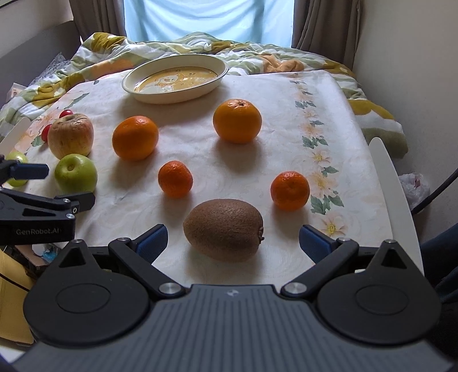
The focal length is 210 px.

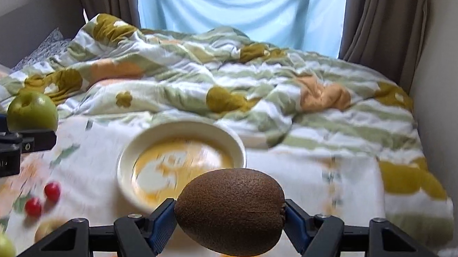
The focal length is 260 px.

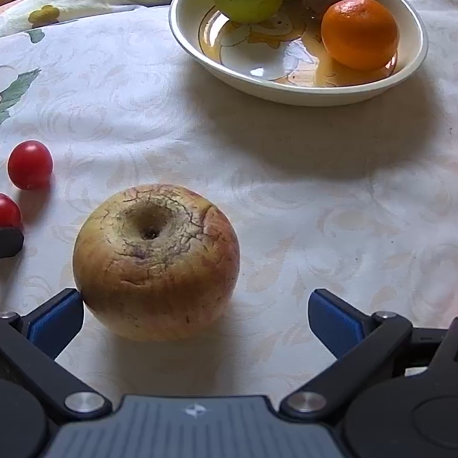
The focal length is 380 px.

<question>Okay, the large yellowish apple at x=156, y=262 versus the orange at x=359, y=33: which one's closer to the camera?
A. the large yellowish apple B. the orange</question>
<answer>A. the large yellowish apple</answer>
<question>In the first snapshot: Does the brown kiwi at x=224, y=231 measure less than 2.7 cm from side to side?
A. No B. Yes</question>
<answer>A. No</answer>
